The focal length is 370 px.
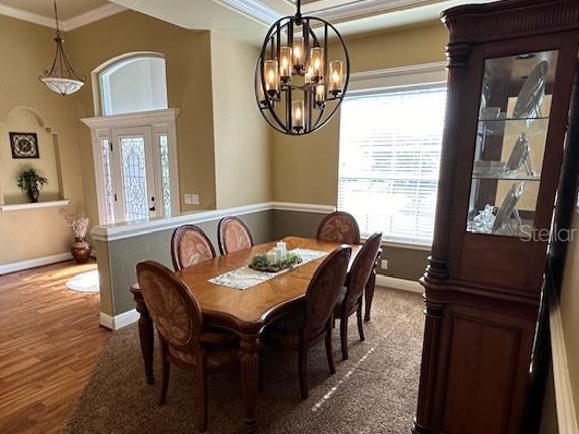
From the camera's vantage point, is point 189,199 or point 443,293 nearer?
point 443,293

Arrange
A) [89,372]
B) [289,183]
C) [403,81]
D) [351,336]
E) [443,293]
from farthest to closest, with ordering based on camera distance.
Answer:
1. [289,183]
2. [403,81]
3. [351,336]
4. [89,372]
5. [443,293]

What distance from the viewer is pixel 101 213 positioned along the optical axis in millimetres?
5572

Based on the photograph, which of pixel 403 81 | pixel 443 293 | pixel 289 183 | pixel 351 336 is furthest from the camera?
pixel 289 183

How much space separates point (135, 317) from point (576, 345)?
3469mm

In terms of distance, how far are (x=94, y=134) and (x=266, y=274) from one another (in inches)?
165

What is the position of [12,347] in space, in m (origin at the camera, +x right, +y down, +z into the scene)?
(-2.37, 1.12, 3.05)

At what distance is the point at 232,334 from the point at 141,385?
3.04 feet

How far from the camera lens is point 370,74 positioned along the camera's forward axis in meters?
4.32

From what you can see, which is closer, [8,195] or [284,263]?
[284,263]

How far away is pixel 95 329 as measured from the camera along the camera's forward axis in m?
3.39

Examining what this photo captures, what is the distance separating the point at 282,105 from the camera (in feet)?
16.5

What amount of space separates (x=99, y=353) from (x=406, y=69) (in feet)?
13.3

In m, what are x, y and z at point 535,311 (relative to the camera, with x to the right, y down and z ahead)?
(1.05, 0.40, 1.62)

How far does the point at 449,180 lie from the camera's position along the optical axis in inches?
67.9

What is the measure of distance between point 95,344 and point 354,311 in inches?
88.3

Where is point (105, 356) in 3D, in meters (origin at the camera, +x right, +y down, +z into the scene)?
(-1.50, 1.13, 2.94)

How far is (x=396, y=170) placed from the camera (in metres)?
4.35

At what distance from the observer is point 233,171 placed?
4.54 metres

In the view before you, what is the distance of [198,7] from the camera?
11.3 ft

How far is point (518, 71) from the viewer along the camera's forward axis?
1.66 m

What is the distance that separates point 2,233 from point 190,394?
4.31 m

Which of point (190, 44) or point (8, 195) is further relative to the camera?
point (8, 195)
